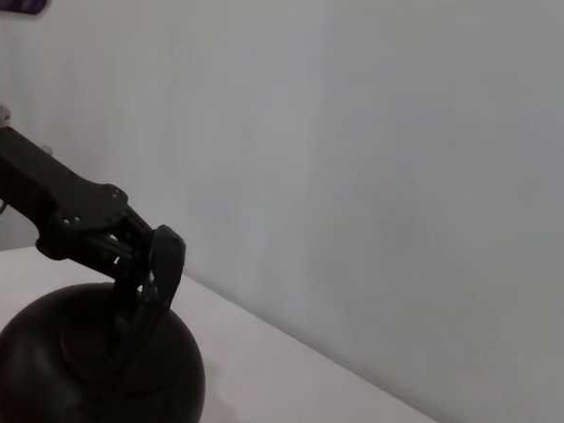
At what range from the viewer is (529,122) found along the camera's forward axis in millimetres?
391

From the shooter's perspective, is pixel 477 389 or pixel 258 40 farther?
pixel 258 40

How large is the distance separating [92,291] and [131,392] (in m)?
0.071

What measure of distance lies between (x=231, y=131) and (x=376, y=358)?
0.275m

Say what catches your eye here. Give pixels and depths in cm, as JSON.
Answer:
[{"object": "teapot", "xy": [91, 368], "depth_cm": 30.4}]

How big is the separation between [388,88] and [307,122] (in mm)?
93

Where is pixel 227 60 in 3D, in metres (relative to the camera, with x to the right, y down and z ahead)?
(-0.056, -0.156, 0.603)

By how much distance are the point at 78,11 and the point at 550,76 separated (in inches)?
25.46

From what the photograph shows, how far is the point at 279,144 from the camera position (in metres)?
0.567

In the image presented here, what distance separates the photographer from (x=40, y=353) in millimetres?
306

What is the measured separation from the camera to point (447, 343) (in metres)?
0.460

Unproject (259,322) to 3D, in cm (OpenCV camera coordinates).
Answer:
(-2.3, 11.6, 60.8)

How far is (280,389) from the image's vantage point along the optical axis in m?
0.489

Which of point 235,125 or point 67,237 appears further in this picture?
point 235,125

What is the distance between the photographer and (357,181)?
503mm

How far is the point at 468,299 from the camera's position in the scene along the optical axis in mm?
441

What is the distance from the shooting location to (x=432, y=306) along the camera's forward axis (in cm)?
46.6

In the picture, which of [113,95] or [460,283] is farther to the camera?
[113,95]
